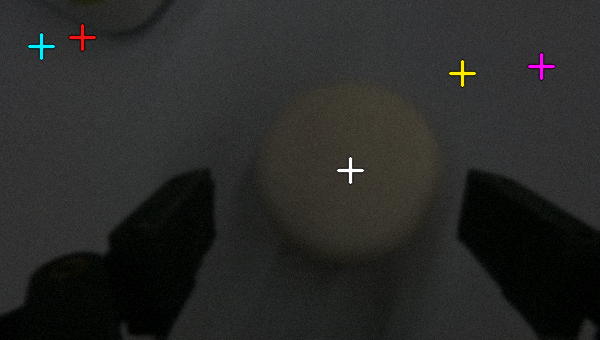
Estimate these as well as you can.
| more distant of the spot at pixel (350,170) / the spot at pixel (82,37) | the spot at pixel (82,37) |
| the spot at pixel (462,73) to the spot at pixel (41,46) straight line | 220 mm |
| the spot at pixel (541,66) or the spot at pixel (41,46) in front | the spot at pixel (541,66) |
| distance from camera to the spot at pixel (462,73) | 152 mm |
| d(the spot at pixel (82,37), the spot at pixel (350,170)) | 169 mm |
